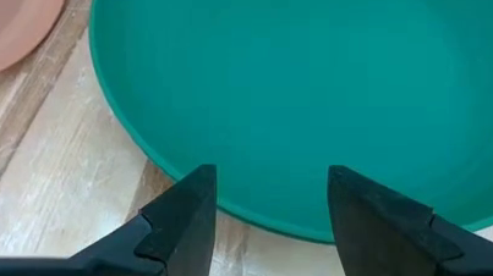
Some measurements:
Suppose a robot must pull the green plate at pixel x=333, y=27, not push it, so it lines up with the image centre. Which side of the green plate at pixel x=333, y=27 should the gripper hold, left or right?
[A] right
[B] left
[B] left
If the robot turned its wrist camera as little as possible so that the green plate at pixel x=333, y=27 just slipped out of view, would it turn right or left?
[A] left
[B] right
[A] left
